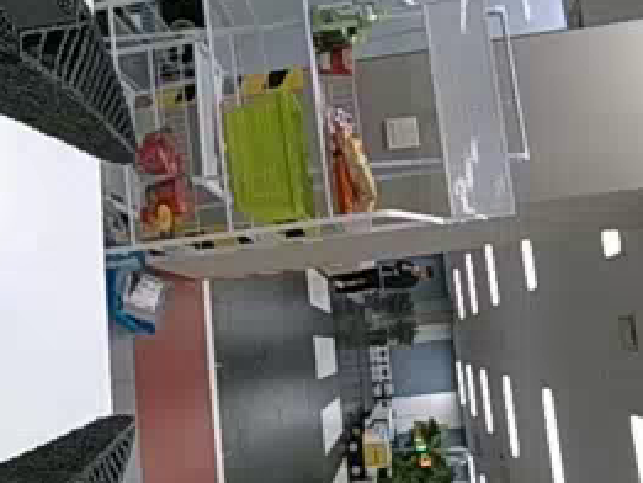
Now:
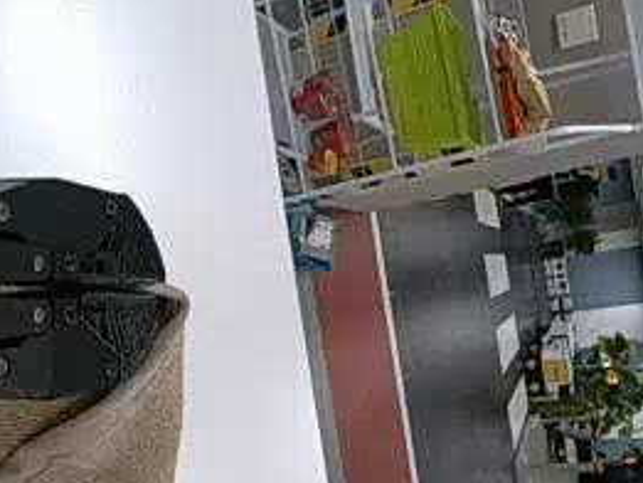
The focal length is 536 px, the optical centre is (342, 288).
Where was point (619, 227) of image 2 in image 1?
[434, 321]
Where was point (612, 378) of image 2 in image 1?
[425, 461]
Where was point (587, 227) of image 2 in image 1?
[407, 319]
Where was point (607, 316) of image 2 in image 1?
[422, 403]
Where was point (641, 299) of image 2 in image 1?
[451, 388]
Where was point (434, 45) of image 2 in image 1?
[277, 123]
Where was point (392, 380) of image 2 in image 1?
[212, 460]
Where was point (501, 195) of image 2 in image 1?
[333, 282]
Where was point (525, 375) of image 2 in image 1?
[347, 458]
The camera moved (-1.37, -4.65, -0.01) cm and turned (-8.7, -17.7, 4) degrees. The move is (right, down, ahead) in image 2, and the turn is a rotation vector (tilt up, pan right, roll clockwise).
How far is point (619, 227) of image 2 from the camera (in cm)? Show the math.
Match in image 1: (434, 321)
Lens distortion: small
With the camera's turn undone = (434, 321) rotated by (8.7, 17.7, -4) degrees = (621, 224)
Disparity in y = 224 - 227 = -3 px, too small to triangulate
Depth by eye ≈ 1079.2 cm
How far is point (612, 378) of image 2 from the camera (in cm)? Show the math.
Match in image 1: (425, 461)
Lens distortion: small
With the camera's turn undone = (425, 461) rotated by (8.7, 17.7, -4) degrees = (613, 375)
Disparity in y = 375 - 378 = -3 px, too small to triangulate
Depth by eye ≈ 839.8 cm
